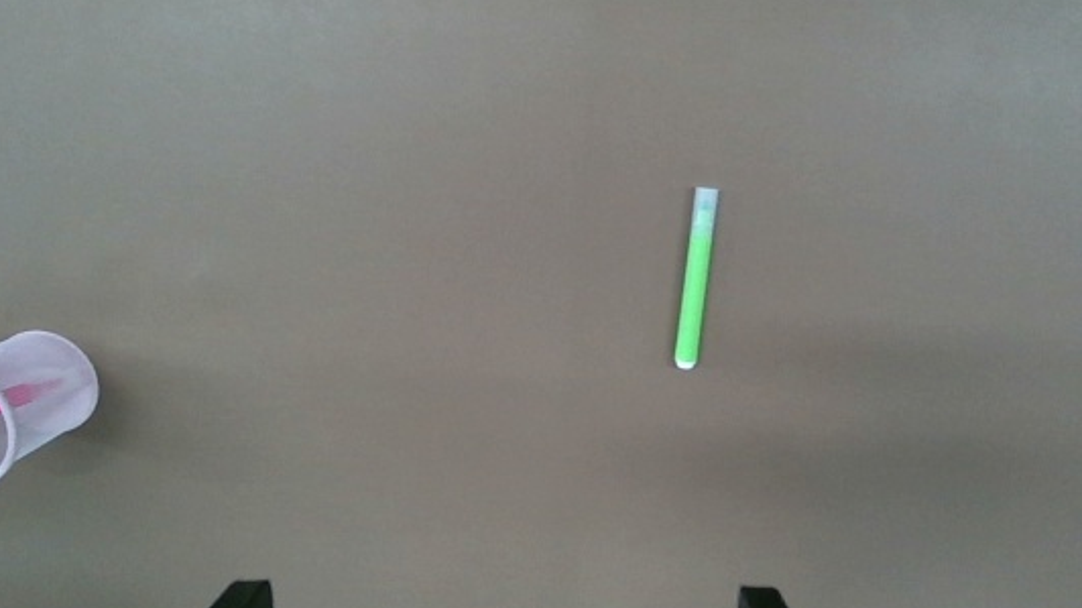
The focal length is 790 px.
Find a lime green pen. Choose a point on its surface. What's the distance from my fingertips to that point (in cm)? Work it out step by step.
Where the fingertips would meet: pixel (514, 602), depth: about 16.4 cm
Lime green pen: pixel (708, 196), depth: about 54.7 cm
Forward = object depth - fingertip depth = 54.7 - 16.4 = 38.3 cm
Right of the fingertips: about 11.0 cm
Down from the fingertips: about -14.3 cm
Distance = sqrt(forward^2 + right^2 + down^2) = sqrt(38.3^2 + 11.0^2 + (-14.3)^2) = 42.3 cm
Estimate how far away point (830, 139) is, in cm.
54.0
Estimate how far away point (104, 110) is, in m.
0.549
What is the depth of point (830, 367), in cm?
57.7
